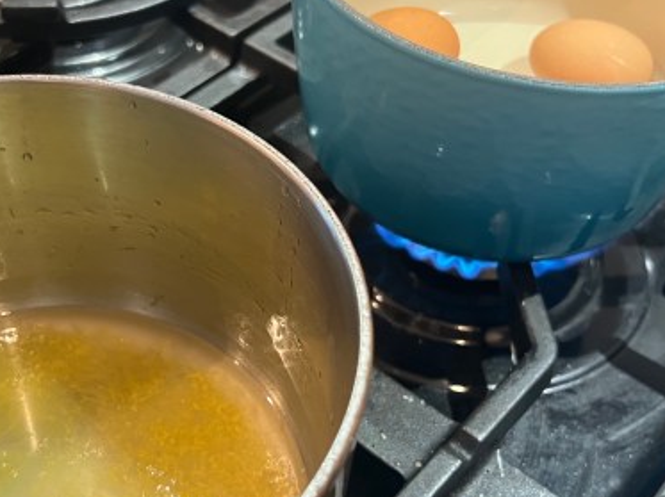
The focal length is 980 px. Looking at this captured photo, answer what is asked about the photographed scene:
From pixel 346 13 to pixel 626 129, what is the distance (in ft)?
0.40

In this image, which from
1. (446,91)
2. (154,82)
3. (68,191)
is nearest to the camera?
(446,91)

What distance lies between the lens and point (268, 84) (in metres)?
0.56

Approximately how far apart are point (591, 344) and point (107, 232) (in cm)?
25

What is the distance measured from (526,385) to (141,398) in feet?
0.60

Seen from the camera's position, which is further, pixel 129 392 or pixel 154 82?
pixel 154 82

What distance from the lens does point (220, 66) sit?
56 cm

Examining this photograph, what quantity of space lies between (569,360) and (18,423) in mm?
270

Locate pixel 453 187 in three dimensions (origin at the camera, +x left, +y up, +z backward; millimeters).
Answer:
(-52, 26, -432)

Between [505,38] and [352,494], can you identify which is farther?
[505,38]

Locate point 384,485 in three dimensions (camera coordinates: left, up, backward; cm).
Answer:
(-2, -10, -42)

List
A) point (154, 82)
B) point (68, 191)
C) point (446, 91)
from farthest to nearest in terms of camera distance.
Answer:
1. point (154, 82)
2. point (68, 191)
3. point (446, 91)

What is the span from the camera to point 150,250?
492 mm

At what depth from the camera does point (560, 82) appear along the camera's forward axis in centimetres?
39

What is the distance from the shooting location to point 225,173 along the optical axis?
1.33ft

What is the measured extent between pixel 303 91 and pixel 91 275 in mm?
149

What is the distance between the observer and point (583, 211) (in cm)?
44

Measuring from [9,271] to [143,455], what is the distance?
132 mm

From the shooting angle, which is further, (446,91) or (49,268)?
(49,268)

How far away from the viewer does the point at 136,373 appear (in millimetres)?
487

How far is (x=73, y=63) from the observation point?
57cm

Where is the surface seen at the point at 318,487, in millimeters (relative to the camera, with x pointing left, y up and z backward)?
(4, -62, -255)

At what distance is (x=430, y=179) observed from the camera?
17.1 inches
